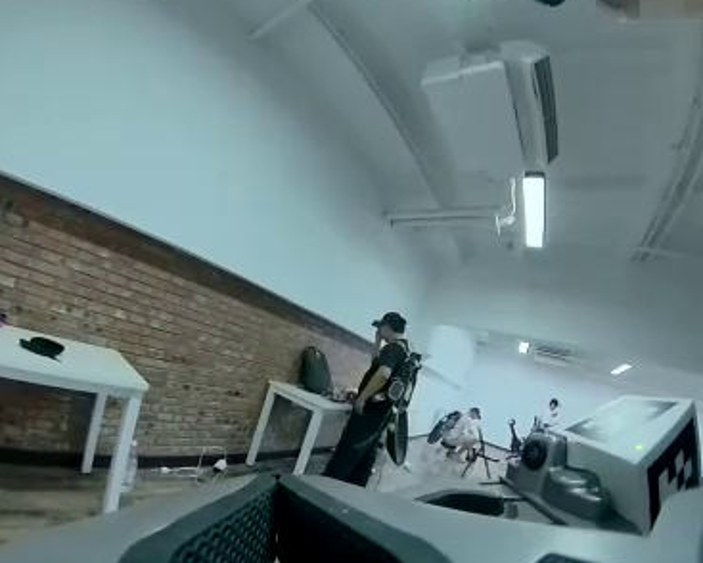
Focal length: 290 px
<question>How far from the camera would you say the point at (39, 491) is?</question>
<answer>61.2 cm</answer>
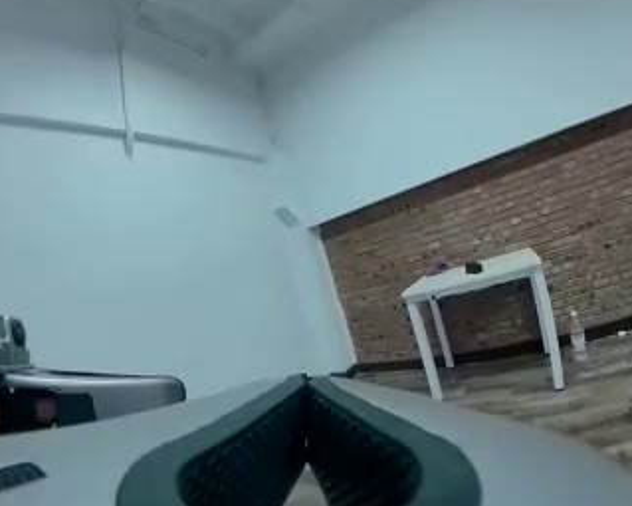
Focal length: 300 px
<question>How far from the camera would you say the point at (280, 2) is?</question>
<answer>212.7 cm</answer>
